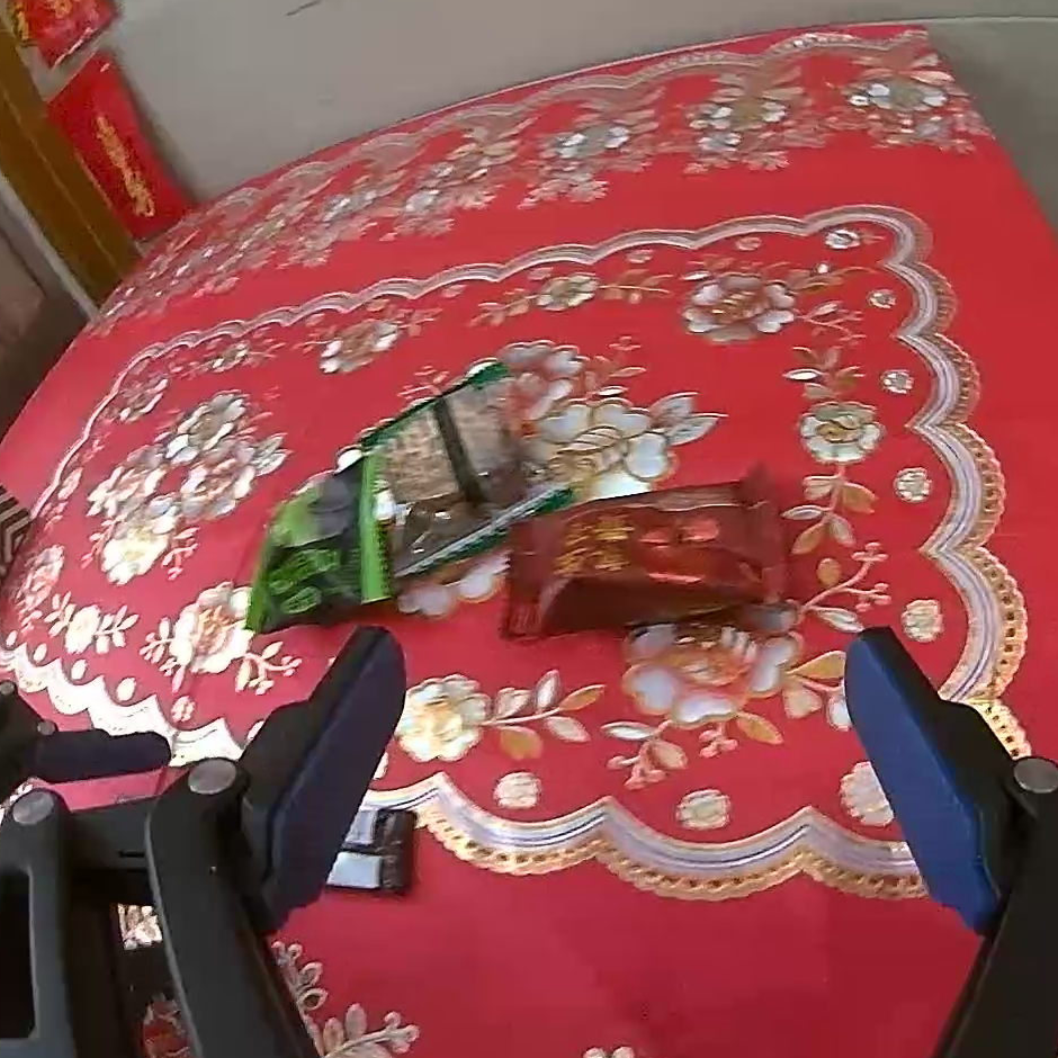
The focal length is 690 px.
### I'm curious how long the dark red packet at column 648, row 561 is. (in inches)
It comes to about 3.2 in.

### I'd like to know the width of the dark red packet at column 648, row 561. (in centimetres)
That'd be about 3.7 cm.

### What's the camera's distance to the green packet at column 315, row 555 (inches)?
That's 8.4 in.

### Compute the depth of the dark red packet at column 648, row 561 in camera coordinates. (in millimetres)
It's 182 mm away.

